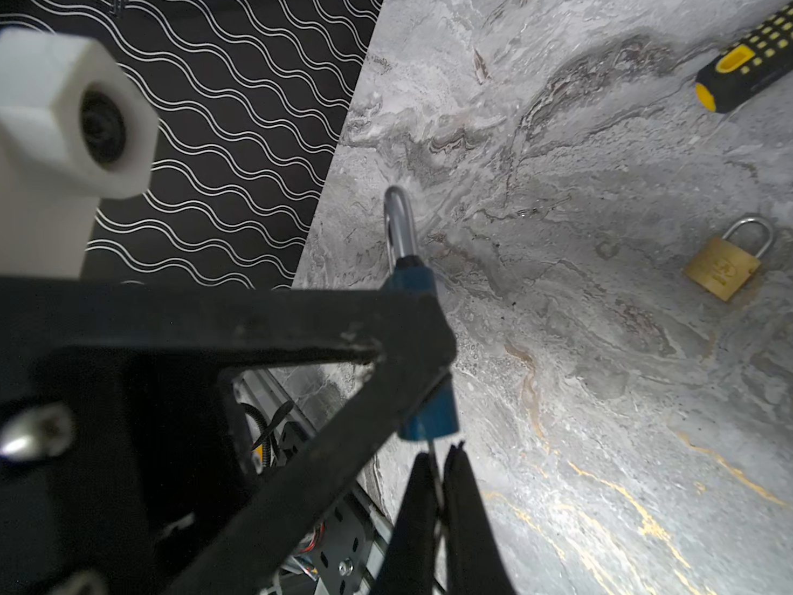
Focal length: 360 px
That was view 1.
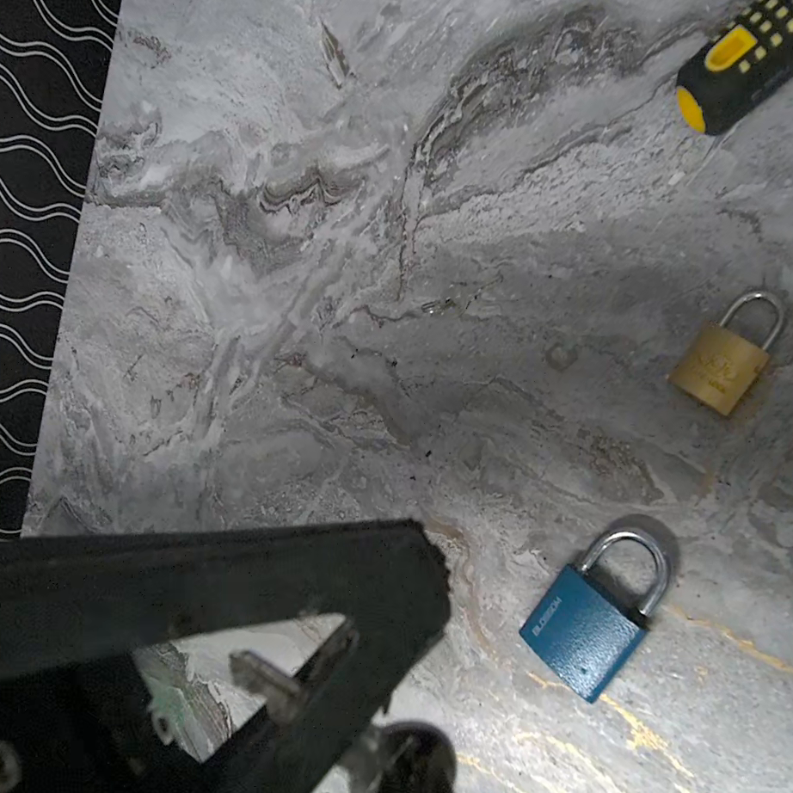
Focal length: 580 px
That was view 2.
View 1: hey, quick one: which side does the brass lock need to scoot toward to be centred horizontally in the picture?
left
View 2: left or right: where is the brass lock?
right
